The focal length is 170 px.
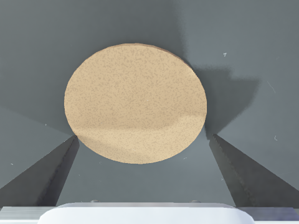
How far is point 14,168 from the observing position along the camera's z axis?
0.14 metres

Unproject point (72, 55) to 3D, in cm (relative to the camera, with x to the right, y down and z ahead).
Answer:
(-4.0, -3.0, 8.8)

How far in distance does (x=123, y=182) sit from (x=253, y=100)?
11.7cm

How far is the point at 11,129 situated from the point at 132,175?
0.317ft

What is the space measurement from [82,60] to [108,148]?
0.06m

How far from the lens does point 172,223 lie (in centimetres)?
4.9

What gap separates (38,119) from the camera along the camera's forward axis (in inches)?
4.36

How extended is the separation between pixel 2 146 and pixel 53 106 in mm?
62

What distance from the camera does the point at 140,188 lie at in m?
0.15

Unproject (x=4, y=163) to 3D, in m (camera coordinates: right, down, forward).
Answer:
(-0.120, 0.043, 0.135)

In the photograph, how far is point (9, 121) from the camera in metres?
0.11

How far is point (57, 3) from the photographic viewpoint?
0.247 ft

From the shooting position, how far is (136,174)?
0.473 ft

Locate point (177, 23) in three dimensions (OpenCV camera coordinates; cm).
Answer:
(1.3, -4.1, 8.1)

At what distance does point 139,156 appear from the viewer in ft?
0.41

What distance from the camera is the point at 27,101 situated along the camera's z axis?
0.10m
